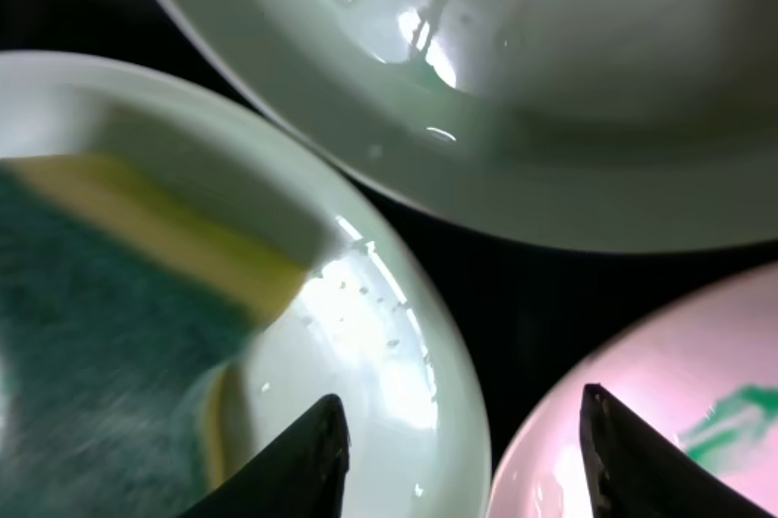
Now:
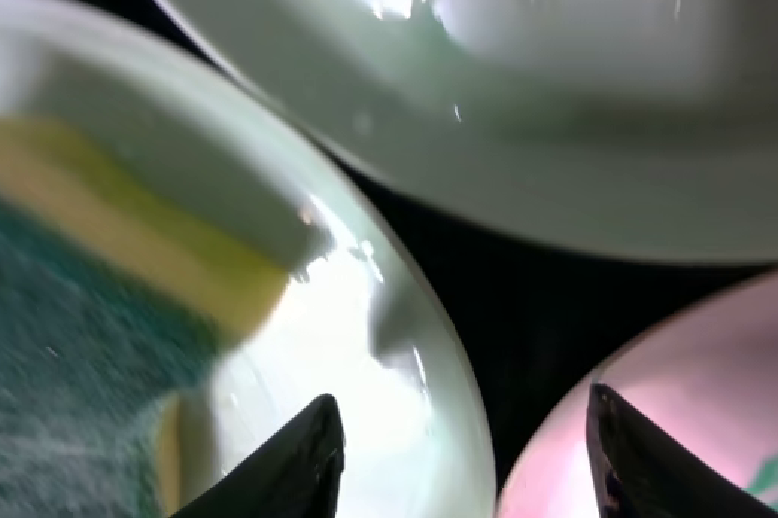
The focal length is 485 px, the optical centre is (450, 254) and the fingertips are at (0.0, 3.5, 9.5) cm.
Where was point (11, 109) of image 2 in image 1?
[78, 150]
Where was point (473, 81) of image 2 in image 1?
[465, 111]
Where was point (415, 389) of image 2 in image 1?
[423, 365]
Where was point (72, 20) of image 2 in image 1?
[128, 74]
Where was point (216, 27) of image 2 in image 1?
[251, 80]
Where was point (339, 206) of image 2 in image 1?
[348, 212]
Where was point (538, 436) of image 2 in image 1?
[532, 417]
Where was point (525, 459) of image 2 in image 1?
[520, 437]
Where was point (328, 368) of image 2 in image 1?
[343, 348]
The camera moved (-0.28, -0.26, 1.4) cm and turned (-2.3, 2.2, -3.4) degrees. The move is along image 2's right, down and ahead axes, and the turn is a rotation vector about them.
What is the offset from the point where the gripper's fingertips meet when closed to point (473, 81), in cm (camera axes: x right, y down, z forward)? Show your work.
Same point in image 1: (465, 111)
Lens distortion: small
Corrected for the turn = (465, 111) rotated by (2.3, -2.2, 3.4) degrees = (456, 90)
Parallax in x = 456 - 473 = -17 px
Pixels from centre = 456 - 450 = 6 px
Depth = (focal length × move right - pixels from centre × move ahead) / parallax = (485 × (-0.28) - 6 × 1.4) / (-17) = (-135.8 - 8.4) / (-17) = -144.2 / (-17) = 8.5 cm
Right of the camera = (x - centre x) × depth / focal length = (473 - 450) × 8.5 / 485 = 0.4 cm
Down from the camera = (y - centre y) × depth / focal length = (81 - 254) × 8.5 / 485 = -3.0 cm
From the fingertips = (right, down, depth) - fingertips = (0.4, -3.0, 8.5) - (0.0, 3.5, 9.5) = (0.4, -6.5, -1.0) cm
Between the fingers? no
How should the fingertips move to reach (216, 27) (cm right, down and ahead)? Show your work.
Same point in image 1: (251, 80)
Lens distortion: small
Corrected for the turn = (251, 80) rotated by (2.3, -2.2, 3.4) degrees = (237, 42)
Parallax in x = 237 - 216 = 21 px
Pixels from centre = 237 - 450 = -213 px
Depth = (focal length × move right - pixels from centre × move ahead) / parallax = (485 × (-0.28) - (-213) × 1.4) / 21 = (-135.8 - (-298.2)) / 21 = 162.4 / 21 = 7.7 cm
Right of the camera = (x - centre x) × depth / focal length = (216 - 450) × 7.7 / 485 = -3.7 cm
Down from the camera = (y - centre y) × depth / focal length = (27 - 254) × 7.7 / 485 = -3.6 cm
From the fingertips = (right, down, depth) - fingertips = (-3.7, -3.6, 7.7) - (0.0, 3.5, 9.5) = (-3.7, -7.1, -1.8) cm
Between the fingers? no
